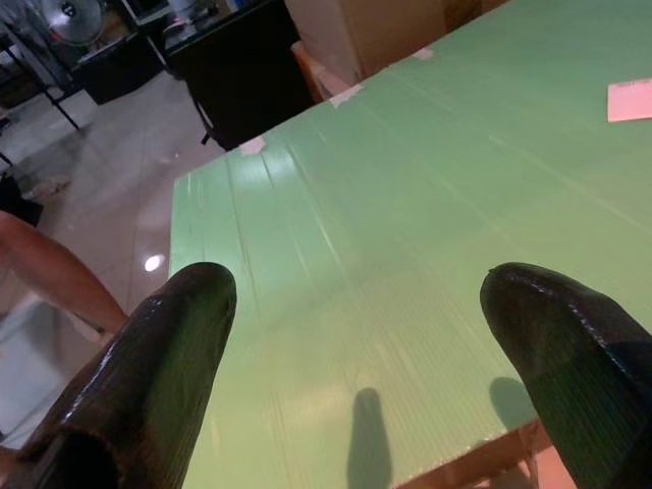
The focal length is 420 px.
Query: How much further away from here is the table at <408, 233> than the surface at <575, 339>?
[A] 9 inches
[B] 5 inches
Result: A
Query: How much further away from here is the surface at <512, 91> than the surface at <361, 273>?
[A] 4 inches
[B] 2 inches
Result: A
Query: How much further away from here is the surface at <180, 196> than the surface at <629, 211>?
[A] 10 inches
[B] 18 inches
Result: A
